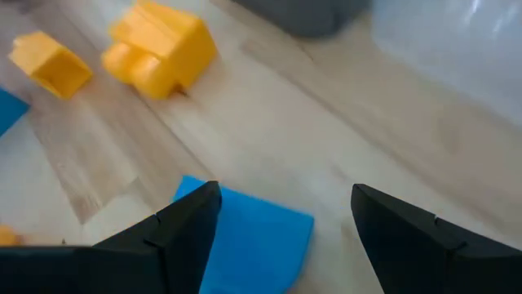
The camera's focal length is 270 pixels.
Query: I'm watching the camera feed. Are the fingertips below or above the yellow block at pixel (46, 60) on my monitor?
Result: below
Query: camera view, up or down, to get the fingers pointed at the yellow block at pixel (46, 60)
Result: up
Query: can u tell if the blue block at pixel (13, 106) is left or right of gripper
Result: left
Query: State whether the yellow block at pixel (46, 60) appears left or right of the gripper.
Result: left
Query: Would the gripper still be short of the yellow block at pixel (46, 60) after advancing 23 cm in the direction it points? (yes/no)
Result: no
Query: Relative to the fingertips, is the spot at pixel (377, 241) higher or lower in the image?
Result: lower
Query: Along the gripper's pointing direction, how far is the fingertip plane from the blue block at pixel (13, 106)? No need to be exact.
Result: around 11 cm
